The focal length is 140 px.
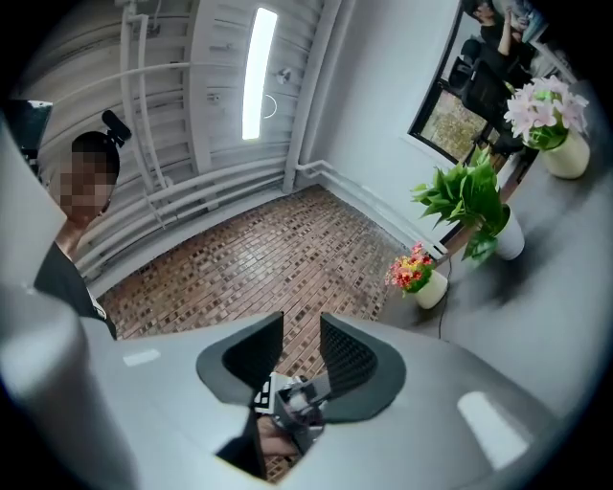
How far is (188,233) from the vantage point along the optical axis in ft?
4.279

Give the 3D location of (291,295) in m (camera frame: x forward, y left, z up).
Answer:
(1.210, 0.124, -0.455)

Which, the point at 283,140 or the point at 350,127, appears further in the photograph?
the point at 283,140

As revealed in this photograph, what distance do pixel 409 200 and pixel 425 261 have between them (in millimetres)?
1725

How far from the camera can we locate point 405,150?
4.516 ft

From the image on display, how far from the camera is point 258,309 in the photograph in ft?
3.508

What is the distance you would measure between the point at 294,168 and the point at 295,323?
1851 mm

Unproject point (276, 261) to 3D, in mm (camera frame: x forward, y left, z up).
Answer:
(1377, 286, -184)

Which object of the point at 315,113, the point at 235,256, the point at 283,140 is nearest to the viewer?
the point at 235,256

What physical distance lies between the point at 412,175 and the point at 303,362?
2.258m

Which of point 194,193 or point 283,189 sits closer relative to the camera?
point 194,193

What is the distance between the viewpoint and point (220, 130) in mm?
1214

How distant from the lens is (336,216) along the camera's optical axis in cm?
202.9

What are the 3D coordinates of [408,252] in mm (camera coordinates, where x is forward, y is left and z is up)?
(1952, -1570, -145)

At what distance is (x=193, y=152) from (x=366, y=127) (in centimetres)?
201.2

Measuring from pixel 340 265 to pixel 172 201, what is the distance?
72.61 inches

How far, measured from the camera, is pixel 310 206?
2039mm

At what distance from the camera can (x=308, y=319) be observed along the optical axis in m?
1.117

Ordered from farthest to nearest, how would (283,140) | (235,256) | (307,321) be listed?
(283,140) → (235,256) → (307,321)

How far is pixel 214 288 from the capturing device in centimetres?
106.8

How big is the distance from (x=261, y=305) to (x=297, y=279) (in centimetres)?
39.0

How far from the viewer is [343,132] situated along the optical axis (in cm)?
170.7

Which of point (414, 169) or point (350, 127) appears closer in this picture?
point (414, 169)
